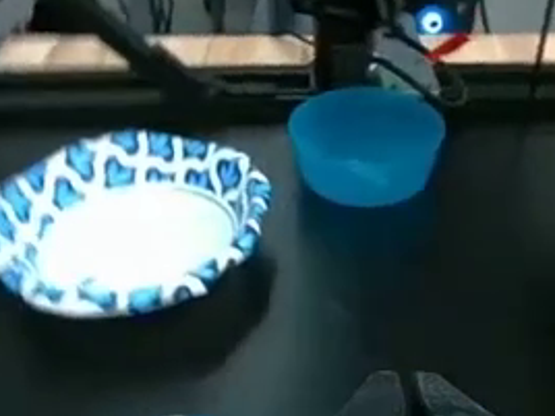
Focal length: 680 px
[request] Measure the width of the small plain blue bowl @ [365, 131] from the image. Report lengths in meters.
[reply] 0.107
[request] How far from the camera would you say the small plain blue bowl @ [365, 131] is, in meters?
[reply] 0.538
